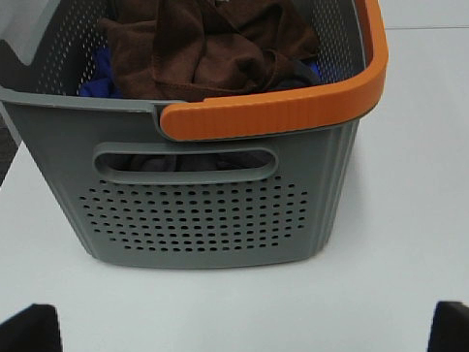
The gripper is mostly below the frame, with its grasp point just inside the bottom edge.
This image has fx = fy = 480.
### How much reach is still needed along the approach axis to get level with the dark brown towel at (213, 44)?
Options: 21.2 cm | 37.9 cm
37.9 cm

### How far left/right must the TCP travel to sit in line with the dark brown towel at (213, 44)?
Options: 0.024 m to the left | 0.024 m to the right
0.024 m to the left

